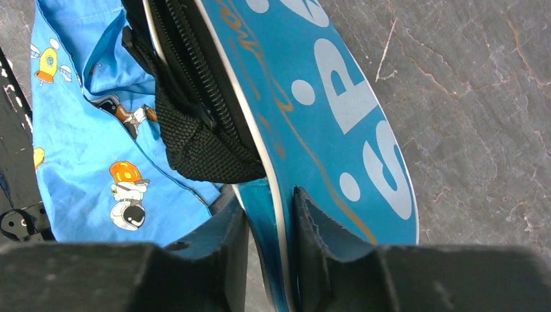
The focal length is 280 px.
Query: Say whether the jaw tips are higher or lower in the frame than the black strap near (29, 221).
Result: The jaw tips are higher in the frame.
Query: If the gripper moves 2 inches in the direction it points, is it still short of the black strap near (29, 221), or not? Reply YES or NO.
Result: YES
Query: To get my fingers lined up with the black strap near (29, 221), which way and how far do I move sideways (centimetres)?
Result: Something like 27.9 centimetres to the left.
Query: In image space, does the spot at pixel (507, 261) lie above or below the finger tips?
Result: In the photo, the spot at pixel (507, 261) is below the finger tips.
